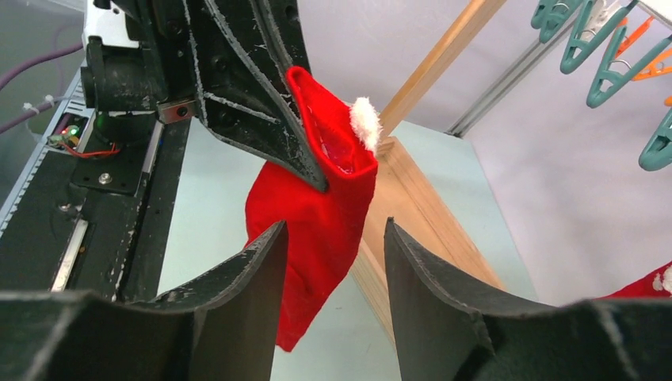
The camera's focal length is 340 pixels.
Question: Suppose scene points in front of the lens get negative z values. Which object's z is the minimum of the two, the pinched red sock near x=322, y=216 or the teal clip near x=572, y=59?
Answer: The teal clip

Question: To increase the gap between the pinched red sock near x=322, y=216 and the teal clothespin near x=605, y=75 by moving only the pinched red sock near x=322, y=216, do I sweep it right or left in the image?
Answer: Left

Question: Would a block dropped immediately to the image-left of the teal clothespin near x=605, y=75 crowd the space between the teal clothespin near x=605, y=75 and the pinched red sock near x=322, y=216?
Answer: Yes

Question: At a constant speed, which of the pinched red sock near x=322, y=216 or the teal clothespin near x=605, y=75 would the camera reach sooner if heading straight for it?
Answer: The pinched red sock

